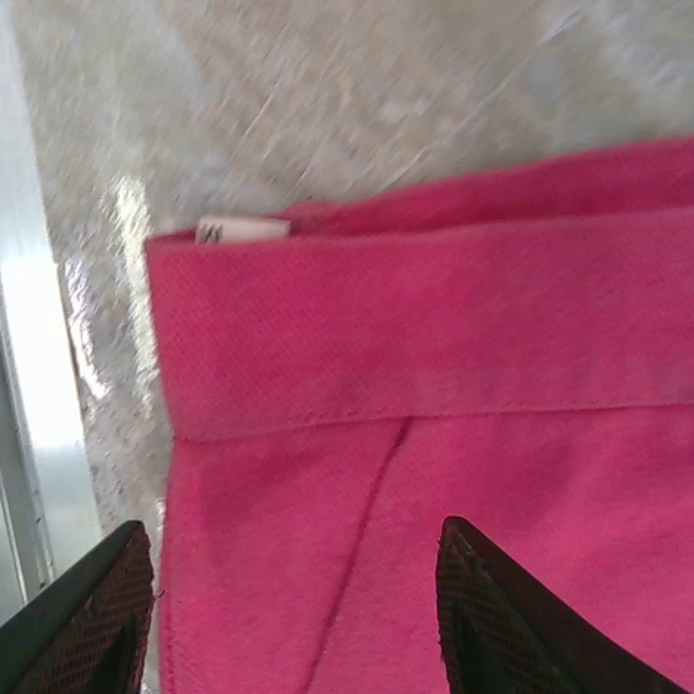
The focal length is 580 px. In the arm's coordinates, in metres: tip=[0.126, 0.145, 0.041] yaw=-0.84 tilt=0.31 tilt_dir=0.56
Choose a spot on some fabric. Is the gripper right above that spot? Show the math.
Fabric: pixel (511, 350)
Spot straight below the gripper: (286, 475)
Gap right in the picture ≈ 0.050 m
Gap up in the picture ≈ 0.027 m
Picture right, in the arm's axes = (cos(yaw), sin(yaw)) = (cos(-0.84), sin(-0.84)) = (0.667, -0.745)
Picture up, in the arm's axes = (-sin(yaw), cos(yaw)) = (0.745, 0.667)
Move = gap right * picture right + gap up * picture up = 0.050 * (0.667, -0.745) + 0.027 * (0.745, 0.667) = (0.053, -0.019) m
Goal = tip + move = (0.126, 0.145) + (0.053, -0.019) = (0.179, 0.126) m
Distance to move = sqrt(0.053^2 + (-0.019)^2) = 0.056 m
Lined up (within 0.02 m)? 0.056 >= 0.02, so no
